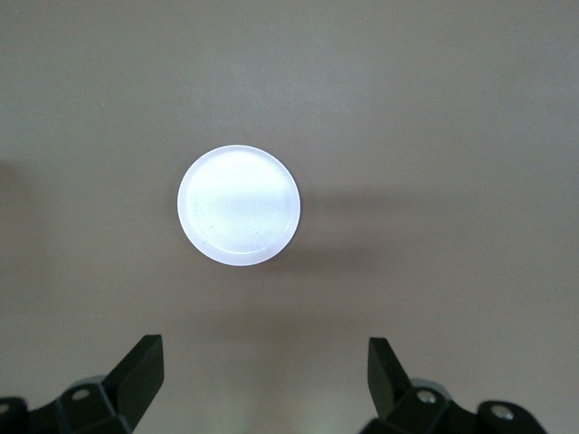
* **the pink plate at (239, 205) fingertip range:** 0.395 meters
